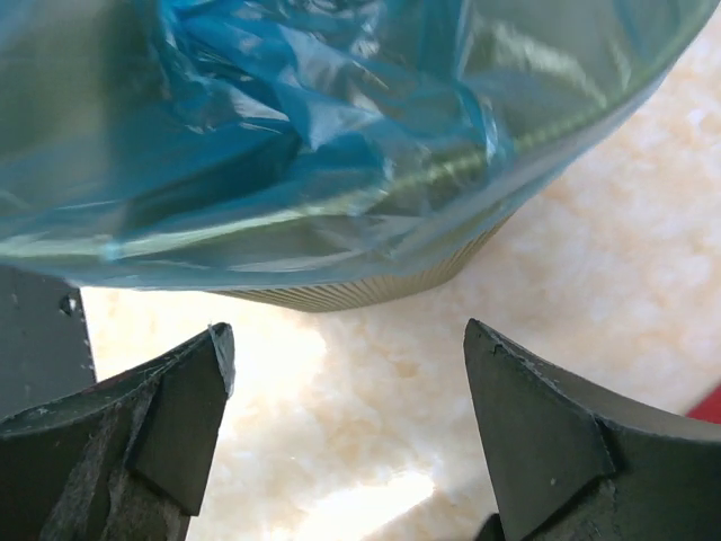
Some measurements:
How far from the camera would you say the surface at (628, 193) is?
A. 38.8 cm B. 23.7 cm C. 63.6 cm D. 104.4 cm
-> A
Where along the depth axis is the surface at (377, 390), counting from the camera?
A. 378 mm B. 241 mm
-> A
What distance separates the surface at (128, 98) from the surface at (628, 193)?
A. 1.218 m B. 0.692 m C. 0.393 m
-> C
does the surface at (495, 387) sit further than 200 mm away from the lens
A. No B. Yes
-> A
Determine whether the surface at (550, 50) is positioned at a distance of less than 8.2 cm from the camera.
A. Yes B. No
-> B
